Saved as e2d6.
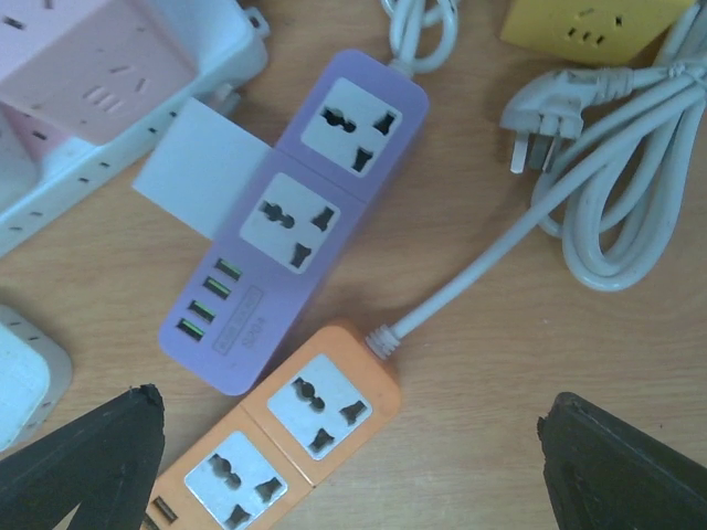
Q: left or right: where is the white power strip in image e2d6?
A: Left.
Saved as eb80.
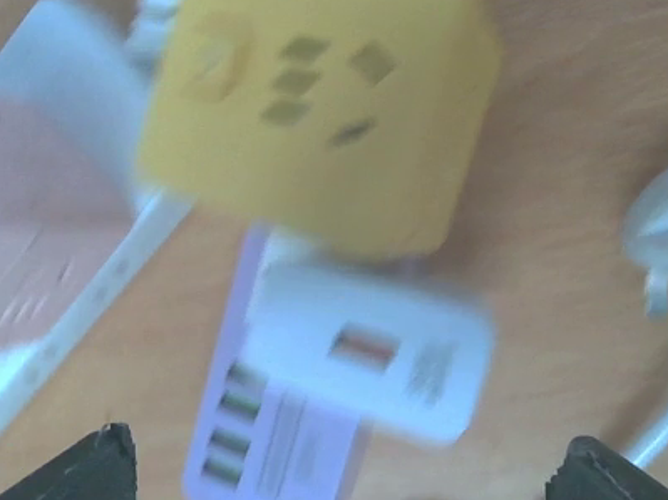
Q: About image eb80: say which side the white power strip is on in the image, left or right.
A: Left.
